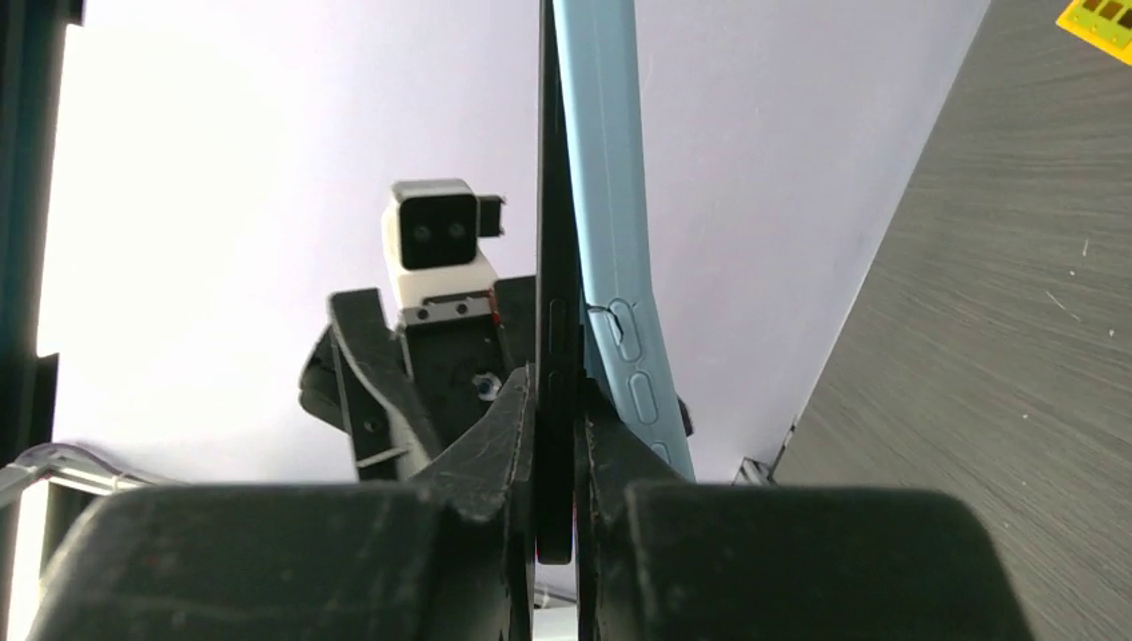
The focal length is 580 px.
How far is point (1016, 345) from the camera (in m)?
0.41
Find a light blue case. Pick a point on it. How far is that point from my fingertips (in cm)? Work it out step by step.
Where the fingertips would meet: pixel (557, 387), depth ≈ 14.9 cm
Light blue case: pixel (588, 67), depth ≈ 9.3 cm
Forward = object depth - fingertip depth = 9.3 - 14.9 = -5.6 cm
Right of the fingertips ≈ 0.6 cm
Down from the fingertips ≈ -5.8 cm
Straight-line distance = sqrt(forward^2 + right^2 + down^2) = sqrt((-5.6)^2 + 0.6^2 + (-5.8)^2) = 8.1 cm
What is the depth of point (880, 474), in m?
0.52
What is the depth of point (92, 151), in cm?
68.3
